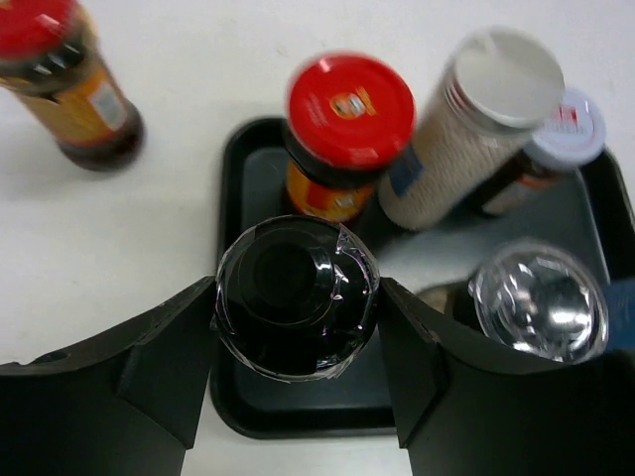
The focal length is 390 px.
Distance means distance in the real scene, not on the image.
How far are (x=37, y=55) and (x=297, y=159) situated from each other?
14.4 cm

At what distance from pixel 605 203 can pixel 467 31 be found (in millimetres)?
218

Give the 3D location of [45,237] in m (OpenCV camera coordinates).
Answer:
(-0.202, -0.005, 0.292)

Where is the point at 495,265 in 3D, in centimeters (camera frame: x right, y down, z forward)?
(8.6, 1.0, 17.7)

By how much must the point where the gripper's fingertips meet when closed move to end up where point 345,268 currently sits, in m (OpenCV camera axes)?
(0.017, -0.008, -0.021)

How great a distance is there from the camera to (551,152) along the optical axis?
24.5 centimetres

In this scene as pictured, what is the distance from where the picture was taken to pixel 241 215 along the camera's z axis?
31.0 centimetres

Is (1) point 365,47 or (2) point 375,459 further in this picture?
(1) point 365,47

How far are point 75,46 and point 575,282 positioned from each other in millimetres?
283

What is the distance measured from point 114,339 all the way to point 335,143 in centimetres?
13.4

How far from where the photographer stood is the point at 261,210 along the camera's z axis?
12.38 inches

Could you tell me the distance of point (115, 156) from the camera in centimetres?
29.4

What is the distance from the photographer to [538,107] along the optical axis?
0.610 feet

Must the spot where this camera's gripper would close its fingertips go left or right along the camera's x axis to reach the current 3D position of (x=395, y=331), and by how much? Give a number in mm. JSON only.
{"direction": "right", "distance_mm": 30}

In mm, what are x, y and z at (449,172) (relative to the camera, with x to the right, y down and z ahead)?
(83, -43, 230)

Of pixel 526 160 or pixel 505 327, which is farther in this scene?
pixel 526 160

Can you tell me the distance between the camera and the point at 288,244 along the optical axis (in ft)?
0.42

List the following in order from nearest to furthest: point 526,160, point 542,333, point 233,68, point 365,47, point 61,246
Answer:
point 542,333 → point 526,160 → point 61,246 → point 233,68 → point 365,47

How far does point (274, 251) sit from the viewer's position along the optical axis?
0.13 m

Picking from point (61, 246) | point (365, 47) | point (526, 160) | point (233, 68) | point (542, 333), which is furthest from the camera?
point (365, 47)

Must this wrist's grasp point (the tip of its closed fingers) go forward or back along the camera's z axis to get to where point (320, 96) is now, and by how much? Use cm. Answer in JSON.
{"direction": "forward", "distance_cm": 4.3}

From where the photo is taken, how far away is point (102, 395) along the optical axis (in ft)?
0.22

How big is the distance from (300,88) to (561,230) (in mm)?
274

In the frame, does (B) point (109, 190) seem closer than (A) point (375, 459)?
No

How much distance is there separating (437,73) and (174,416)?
15.10 inches

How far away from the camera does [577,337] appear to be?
0.541 ft

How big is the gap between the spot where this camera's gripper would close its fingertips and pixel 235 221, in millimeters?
163
